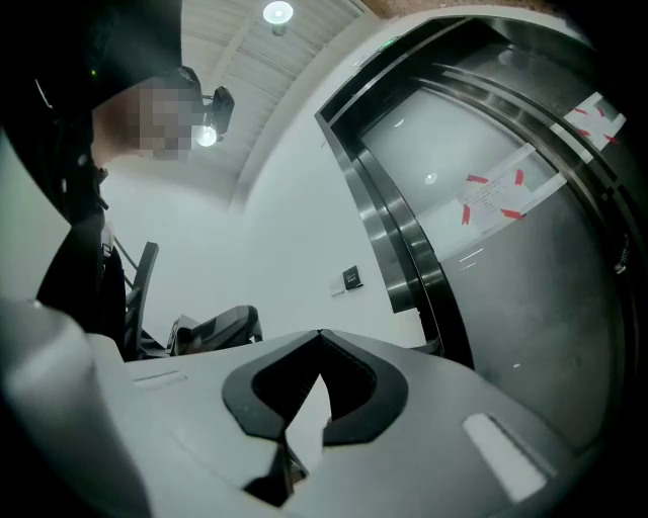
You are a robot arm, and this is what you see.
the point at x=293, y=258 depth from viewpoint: 1157 mm
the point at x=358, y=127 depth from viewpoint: 1119 mm
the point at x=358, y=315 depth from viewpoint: 619 mm
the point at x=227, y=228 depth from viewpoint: 3497 mm
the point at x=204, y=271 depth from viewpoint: 2761 mm
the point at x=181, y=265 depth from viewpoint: 2531 mm
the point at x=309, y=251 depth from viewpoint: 1014 mm
